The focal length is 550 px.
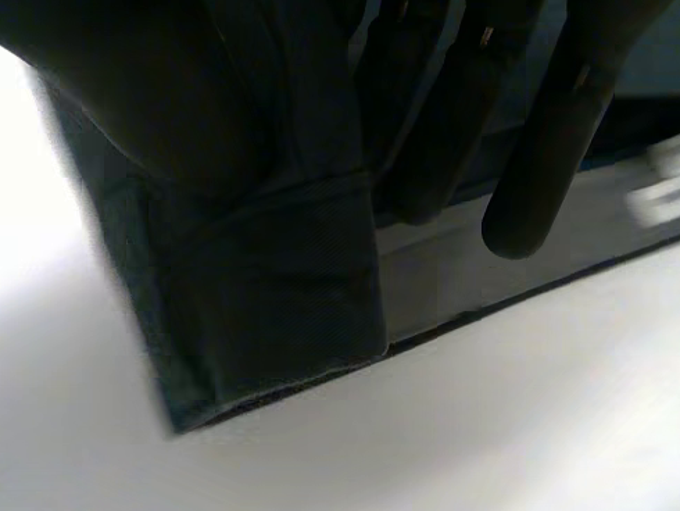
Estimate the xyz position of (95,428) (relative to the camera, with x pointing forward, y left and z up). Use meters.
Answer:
(0.234, 0.104, -0.074)

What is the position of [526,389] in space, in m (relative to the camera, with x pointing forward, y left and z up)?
(0.257, -0.087, -0.063)

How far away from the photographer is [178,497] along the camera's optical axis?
0.763 feet

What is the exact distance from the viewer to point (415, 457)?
0.246 meters

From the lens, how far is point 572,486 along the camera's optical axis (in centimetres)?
25.0

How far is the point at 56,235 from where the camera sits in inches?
9.73

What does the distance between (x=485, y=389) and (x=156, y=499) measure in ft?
0.497

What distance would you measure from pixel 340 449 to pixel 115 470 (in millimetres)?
95

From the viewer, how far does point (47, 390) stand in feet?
0.771

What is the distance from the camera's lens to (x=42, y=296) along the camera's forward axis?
0.242m

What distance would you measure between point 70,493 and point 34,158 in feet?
0.488

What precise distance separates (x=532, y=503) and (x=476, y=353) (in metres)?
0.070

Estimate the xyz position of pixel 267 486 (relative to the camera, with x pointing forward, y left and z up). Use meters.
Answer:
(0.237, 0.031, -0.099)

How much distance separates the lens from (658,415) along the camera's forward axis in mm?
262

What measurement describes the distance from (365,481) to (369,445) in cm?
1.5

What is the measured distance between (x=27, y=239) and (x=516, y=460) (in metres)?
0.243

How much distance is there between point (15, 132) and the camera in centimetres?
25.4

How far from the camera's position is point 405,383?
0.251 metres
